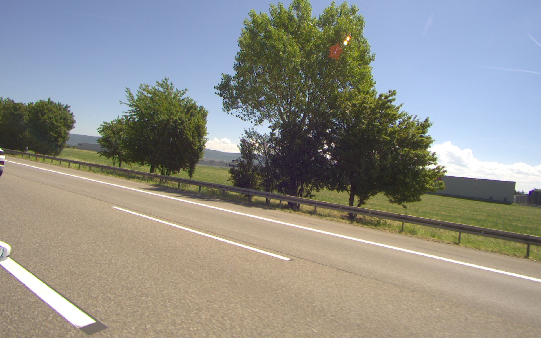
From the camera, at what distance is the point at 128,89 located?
92.4 ft

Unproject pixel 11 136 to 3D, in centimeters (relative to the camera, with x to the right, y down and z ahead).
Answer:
(-4352, -651, 4659)

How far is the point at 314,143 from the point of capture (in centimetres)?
1896

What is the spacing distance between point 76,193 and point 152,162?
16927 millimetres

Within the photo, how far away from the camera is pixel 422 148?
17052 mm

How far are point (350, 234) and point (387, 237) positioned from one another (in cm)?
160

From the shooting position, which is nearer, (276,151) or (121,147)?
(276,151)

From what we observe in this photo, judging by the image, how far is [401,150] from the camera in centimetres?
1669

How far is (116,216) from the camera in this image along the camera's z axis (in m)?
7.22

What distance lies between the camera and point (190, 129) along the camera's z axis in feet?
86.4

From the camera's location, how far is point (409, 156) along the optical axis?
15823 mm

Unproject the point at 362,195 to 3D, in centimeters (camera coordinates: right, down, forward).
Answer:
(570, 116, 1748)

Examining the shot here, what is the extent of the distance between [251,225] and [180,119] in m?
21.0

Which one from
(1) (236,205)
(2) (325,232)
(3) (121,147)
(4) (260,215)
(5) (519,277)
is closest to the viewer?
(5) (519,277)

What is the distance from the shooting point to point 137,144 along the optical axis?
2761 cm

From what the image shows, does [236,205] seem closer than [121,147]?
Yes

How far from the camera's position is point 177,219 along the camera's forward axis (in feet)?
26.2

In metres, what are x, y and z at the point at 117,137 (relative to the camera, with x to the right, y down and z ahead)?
(-18.21, -4.43, 32.76)

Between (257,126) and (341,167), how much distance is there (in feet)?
21.0

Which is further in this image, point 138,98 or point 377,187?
point 138,98

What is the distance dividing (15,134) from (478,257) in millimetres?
62509

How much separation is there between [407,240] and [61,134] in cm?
5020

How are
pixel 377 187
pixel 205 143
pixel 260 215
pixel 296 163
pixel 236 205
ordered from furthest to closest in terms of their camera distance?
pixel 205 143
pixel 296 163
pixel 377 187
pixel 236 205
pixel 260 215
